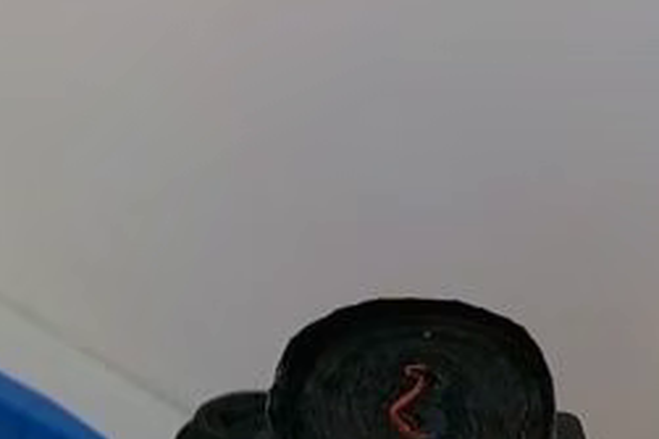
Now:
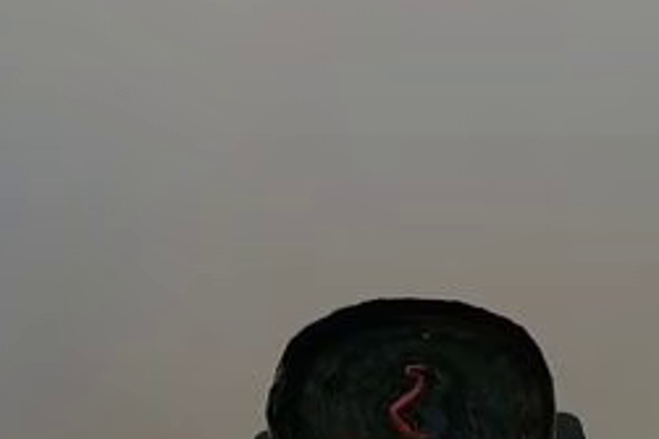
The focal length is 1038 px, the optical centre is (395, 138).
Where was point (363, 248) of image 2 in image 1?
out of view
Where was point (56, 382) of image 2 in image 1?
[591, 332]
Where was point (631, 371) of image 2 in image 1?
out of view
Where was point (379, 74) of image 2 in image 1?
out of view
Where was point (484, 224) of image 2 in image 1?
out of view
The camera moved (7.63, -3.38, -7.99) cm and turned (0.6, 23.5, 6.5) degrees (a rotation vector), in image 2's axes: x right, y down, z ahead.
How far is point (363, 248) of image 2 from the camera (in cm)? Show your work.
Same point in image 1: out of view, so can't triangulate
Depth by eye ≈ 43.5 cm
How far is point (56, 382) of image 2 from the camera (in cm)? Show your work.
Same point in image 1: (591, 332)
Lens distortion: small
With the camera's turn undone = (591, 332) rotated by (-0.6, -23.5, -6.5) degrees = (182, 345)
Parallax in x = 182 - 56 = 126 px
Pixels from centre = 182 - 395 = -213 px
Depth = (focal length · move right - pixels from centre · move ahead) / parallax = (1038 · 7.63 - (-213) · (-7.99)) / 126 = (7919.94 - 1701.87) / 126 = 6218.07 / 126 = 49.3 cm
